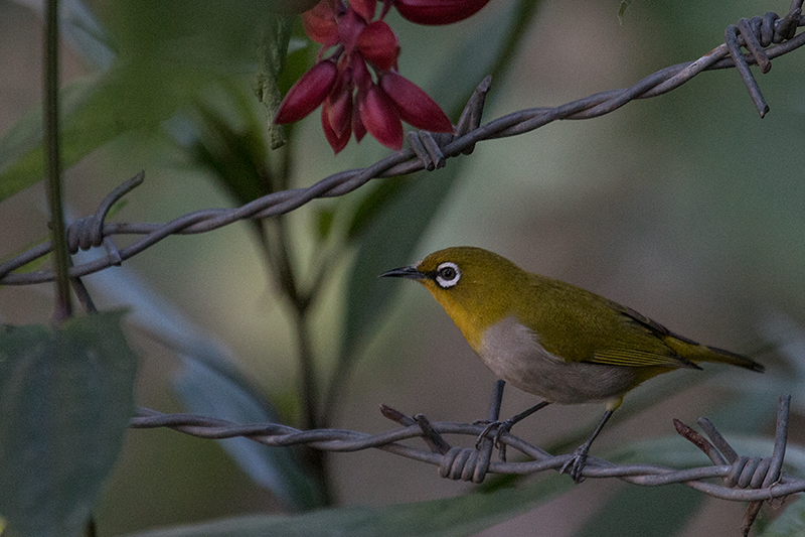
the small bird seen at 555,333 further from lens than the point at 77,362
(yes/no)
Yes

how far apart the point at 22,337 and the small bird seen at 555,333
148 millimetres

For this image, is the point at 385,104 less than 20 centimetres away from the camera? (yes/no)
No

